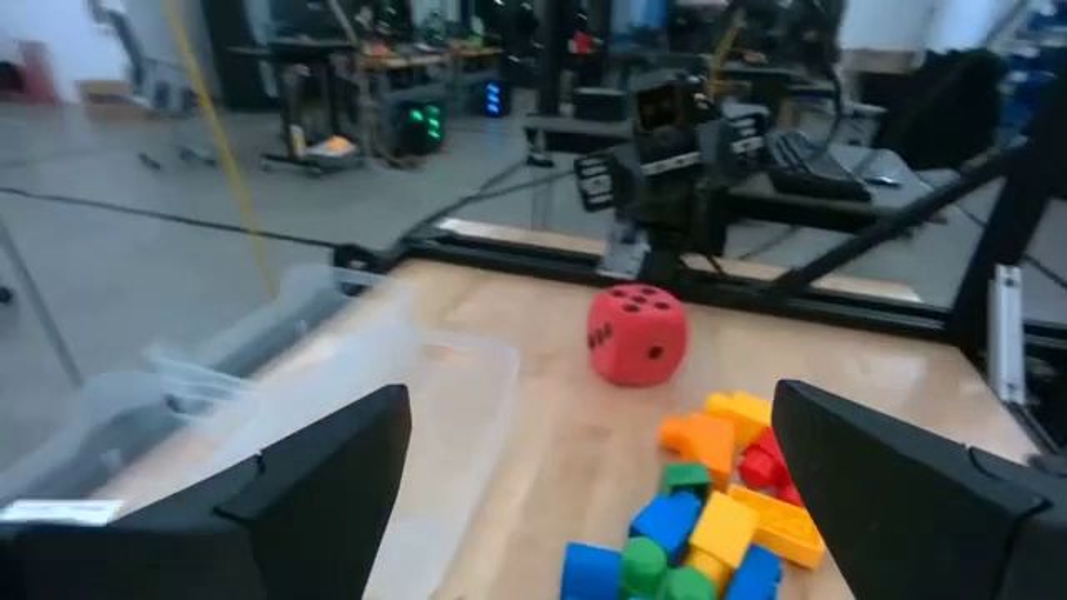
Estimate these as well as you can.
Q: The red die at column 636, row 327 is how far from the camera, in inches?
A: 20.0 in.
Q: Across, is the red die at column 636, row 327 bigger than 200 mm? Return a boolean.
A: False
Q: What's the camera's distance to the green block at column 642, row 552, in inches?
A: 12.7 in.
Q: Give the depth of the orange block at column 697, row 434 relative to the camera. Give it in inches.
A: 17.0 in.
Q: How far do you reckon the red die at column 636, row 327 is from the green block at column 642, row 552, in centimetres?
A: 22.5 cm.
